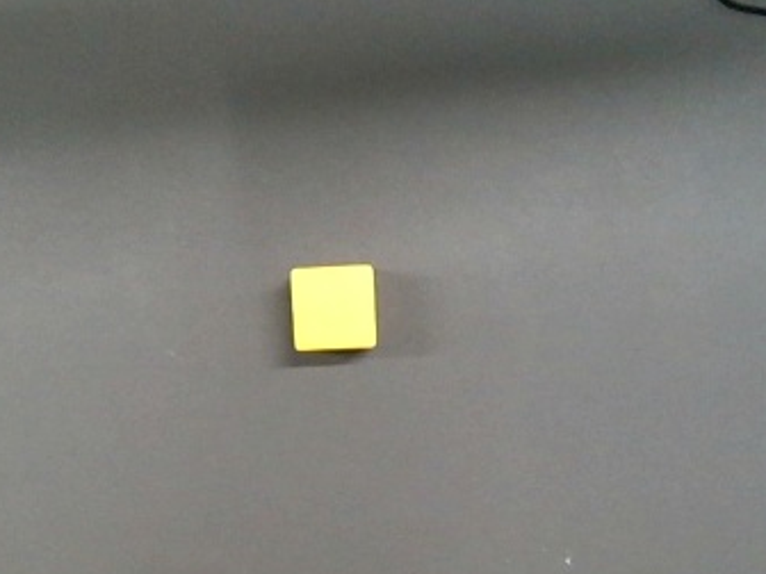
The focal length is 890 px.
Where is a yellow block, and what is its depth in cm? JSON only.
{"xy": [336, 320], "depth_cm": 53.4}
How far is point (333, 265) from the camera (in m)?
0.581
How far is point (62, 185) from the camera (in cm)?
58.7
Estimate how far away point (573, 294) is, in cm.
57.4
